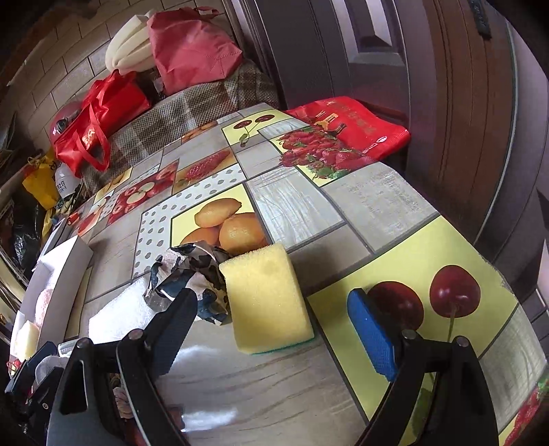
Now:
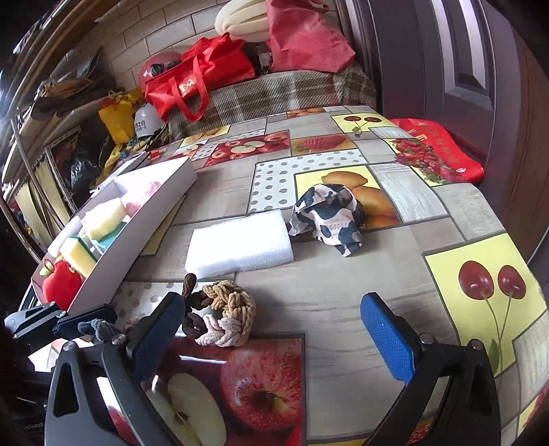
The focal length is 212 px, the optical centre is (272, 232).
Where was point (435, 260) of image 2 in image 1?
[324, 298]
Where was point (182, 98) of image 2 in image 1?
[87, 151]
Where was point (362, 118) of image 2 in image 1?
[253, 121]
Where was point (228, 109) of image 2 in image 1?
[131, 149]
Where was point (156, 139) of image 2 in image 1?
[78, 196]
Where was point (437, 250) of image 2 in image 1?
[327, 282]
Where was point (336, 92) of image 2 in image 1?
[230, 98]
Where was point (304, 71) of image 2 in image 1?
[194, 87]
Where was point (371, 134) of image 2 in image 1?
[259, 137]
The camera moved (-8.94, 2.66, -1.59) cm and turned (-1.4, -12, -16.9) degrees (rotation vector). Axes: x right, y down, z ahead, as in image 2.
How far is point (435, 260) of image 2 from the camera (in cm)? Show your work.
Same point in image 1: (324, 298)
Lens distortion: too large to triangulate
Depth by eye ≈ 13.3 cm
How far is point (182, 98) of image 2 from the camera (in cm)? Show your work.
Same point in image 1: (87, 151)
Lens distortion: too large to triangulate
Depth by eye ≈ 55.8 cm
